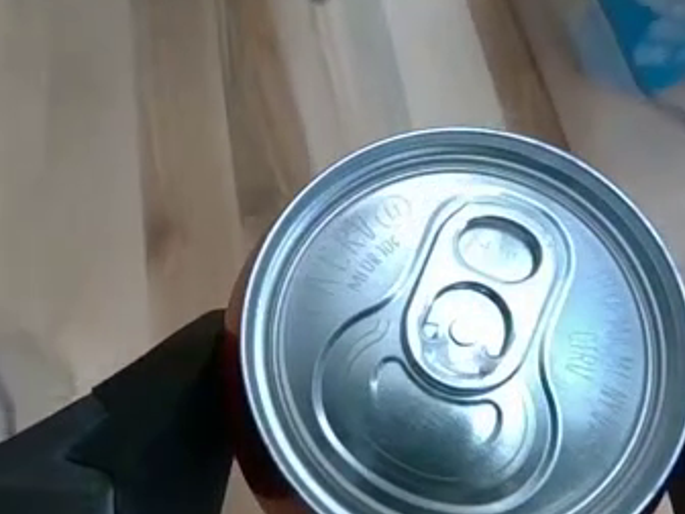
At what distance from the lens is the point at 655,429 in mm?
82

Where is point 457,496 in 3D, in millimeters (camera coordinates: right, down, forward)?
(13, 27, 76)

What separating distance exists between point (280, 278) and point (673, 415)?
0.051 metres

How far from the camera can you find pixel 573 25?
0.315 m

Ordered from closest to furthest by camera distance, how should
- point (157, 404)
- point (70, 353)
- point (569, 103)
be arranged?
point (157, 404) → point (70, 353) → point (569, 103)

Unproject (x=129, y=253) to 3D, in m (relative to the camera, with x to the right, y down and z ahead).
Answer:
(-0.096, -0.002, 0.298)

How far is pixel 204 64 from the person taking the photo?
33.3 centimetres

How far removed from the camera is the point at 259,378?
0.260 feet

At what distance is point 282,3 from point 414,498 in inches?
12.44

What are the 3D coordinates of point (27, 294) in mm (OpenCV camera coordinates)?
(-139, 16, 293)

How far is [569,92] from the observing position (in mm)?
323

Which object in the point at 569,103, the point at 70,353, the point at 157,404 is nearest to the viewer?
the point at 157,404

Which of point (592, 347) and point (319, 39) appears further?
point (319, 39)

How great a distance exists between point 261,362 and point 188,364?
11 mm

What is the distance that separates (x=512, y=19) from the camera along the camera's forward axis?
0.339 meters

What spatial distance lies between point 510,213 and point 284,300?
0.104 feet

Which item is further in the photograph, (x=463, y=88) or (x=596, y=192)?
(x=463, y=88)

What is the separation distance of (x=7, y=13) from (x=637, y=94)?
1.073 feet

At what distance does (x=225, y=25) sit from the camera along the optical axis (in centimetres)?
34.1

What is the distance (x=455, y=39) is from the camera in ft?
1.100

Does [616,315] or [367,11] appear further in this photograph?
[367,11]

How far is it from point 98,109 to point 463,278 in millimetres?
288

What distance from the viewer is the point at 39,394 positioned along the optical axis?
278mm
